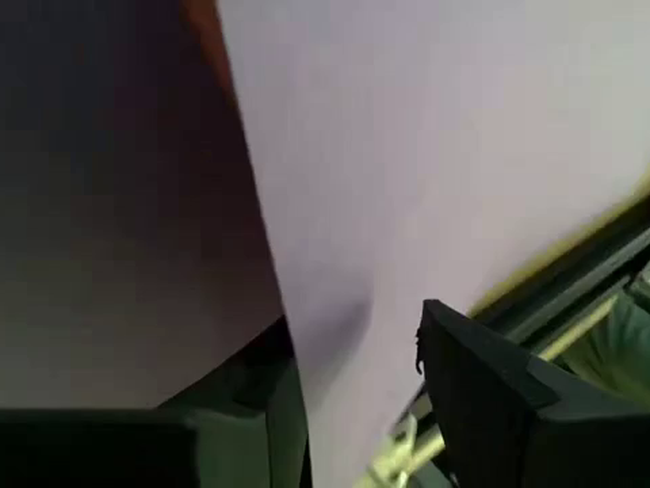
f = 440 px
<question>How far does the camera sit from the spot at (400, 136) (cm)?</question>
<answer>13.2 cm.</answer>
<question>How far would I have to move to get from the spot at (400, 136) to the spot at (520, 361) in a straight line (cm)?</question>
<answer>8.0 cm.</answer>
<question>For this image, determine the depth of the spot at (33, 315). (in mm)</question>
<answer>102 mm.</answer>
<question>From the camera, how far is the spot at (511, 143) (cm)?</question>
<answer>17.3 cm.</answer>
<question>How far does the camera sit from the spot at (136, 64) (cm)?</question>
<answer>8.6 cm.</answer>
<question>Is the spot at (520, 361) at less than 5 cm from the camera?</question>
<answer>No.</answer>
